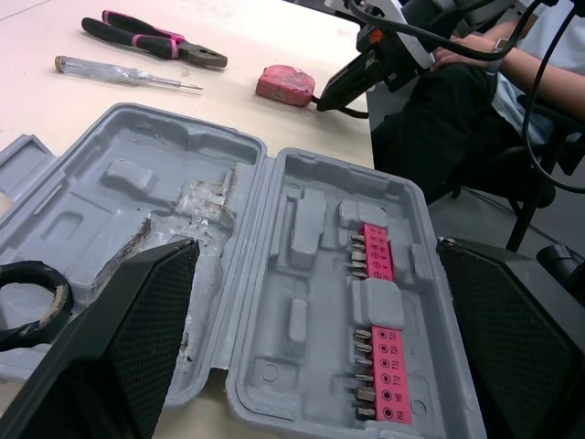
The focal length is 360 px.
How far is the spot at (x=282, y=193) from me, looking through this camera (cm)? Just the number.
26
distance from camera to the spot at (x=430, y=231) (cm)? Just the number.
26
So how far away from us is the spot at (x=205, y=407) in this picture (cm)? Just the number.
16
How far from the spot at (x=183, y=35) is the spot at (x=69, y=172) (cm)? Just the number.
31
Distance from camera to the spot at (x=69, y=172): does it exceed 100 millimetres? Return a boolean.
true
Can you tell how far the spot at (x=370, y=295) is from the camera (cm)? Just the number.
20
